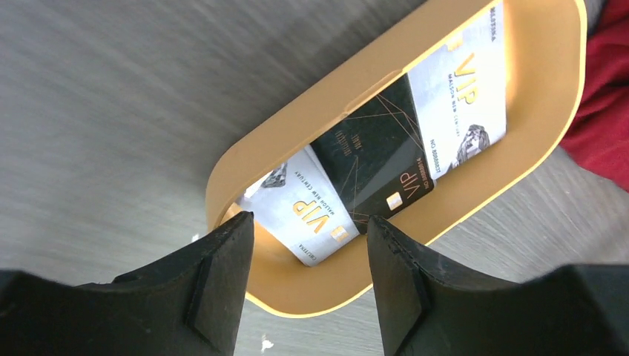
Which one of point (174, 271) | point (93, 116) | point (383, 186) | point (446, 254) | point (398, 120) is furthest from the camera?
point (446, 254)

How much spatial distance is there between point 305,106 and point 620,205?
0.385m

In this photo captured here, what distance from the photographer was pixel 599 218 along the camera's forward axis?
33.3 centimetres

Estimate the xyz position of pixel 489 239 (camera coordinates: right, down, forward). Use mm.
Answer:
(153, 52, 278)

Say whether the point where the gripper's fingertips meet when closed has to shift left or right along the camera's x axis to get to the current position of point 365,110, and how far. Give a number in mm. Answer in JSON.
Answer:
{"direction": "right", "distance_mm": 25}

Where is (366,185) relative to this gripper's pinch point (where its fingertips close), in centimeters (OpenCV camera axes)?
(3.0, -1.5, 2.1)

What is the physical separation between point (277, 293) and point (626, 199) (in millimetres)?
382

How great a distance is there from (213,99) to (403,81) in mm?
84

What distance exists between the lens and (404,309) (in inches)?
3.41

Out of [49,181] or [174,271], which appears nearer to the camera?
[174,271]

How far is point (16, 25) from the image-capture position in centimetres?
10.7

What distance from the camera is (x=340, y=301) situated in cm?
17.9

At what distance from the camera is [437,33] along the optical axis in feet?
0.400

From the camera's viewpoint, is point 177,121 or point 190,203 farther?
point 190,203

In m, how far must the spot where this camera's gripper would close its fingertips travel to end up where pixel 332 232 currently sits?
0.038

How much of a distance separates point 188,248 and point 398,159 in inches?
4.47

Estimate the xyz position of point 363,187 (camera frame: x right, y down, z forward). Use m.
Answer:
(0.026, 0.004, 0.171)

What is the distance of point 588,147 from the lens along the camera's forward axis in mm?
224

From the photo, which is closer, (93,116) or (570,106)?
(93,116)

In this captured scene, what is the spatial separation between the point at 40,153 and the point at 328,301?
0.152m

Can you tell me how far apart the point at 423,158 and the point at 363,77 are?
6.7 centimetres

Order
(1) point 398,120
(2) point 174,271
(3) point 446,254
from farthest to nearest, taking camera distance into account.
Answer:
(3) point 446,254
(1) point 398,120
(2) point 174,271

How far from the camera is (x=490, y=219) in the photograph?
26.3 cm

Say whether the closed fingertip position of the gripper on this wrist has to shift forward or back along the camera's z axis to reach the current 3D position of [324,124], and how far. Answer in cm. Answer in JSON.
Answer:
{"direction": "back", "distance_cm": 2.7}

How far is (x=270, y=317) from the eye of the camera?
0.752ft

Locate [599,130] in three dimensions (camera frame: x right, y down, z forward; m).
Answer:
(0.186, -0.032, 0.207)

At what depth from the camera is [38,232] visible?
0.143m
